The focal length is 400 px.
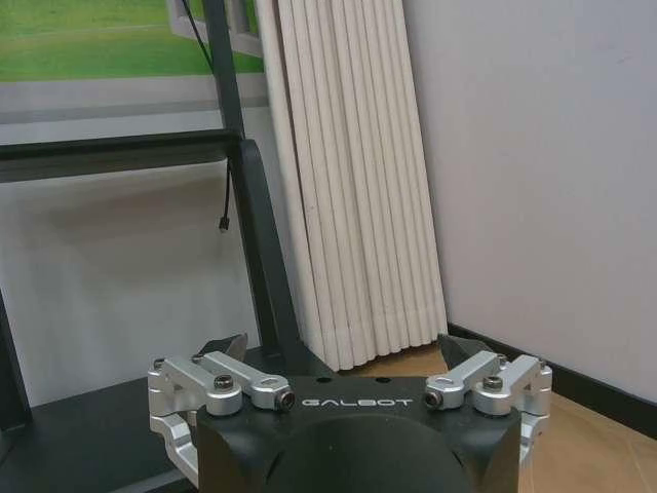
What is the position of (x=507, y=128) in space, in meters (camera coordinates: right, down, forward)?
(0.371, -0.243, 0.803)

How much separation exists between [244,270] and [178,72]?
50.5 cm

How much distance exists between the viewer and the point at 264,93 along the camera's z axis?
101.9 cm

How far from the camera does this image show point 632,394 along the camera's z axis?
658 mm

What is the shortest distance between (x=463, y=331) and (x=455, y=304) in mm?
72

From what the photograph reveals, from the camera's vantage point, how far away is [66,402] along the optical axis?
0.863 meters

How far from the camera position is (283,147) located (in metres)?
0.918

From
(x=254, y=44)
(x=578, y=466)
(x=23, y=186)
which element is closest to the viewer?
(x=578, y=466)

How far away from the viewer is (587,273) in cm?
70.1

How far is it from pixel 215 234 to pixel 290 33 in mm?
502

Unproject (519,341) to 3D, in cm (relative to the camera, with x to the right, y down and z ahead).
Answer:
(43.2, 20.2, 87.6)

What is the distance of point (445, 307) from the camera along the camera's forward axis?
1.100m

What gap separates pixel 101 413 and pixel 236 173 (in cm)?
56.7

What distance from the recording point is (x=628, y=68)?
58.6 centimetres

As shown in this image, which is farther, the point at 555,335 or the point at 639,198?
the point at 555,335

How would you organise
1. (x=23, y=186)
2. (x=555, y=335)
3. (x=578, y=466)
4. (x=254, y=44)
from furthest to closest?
(x=254, y=44)
(x=23, y=186)
(x=555, y=335)
(x=578, y=466)

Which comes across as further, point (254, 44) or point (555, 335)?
point (254, 44)

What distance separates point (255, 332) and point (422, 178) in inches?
23.27

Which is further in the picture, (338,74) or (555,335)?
(338,74)

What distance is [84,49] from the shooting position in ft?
2.894

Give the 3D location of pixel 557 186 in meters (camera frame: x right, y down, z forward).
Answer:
(0.427, -0.115, 0.725)

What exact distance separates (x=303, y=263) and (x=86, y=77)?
2.094 feet

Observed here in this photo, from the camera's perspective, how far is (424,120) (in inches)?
40.58
